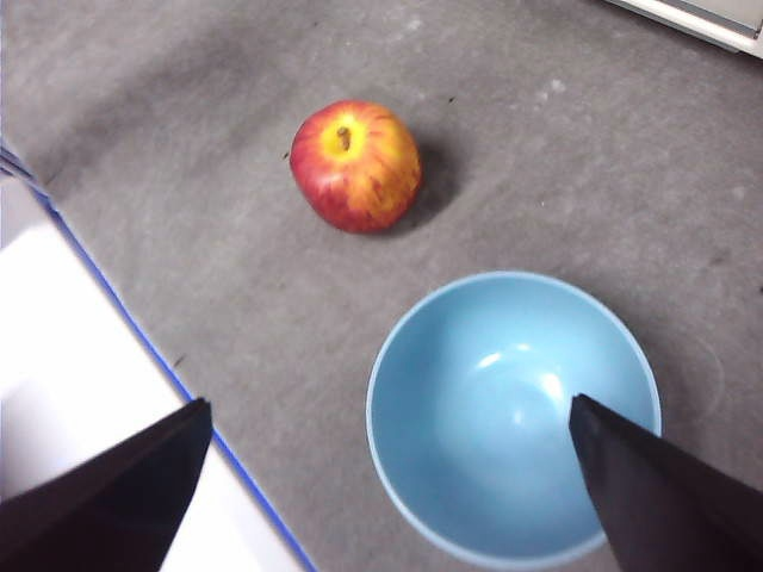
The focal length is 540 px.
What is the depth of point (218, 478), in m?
0.308
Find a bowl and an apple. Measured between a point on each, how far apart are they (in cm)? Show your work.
Bowl: pixel (513, 410), depth ≈ 27.7 cm
Apple: pixel (354, 166), depth ≈ 29.6 cm
Difference in the image plane ≈ 15.4 cm
Depth difference = 29.6 − 27.7 = 1.9 cm
Straight-line distance = √(difference in the image plane² + depth difference²) = √(15.4² + 1.9²) = 15.5 cm
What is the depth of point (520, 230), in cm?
31.7
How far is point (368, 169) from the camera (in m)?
0.295
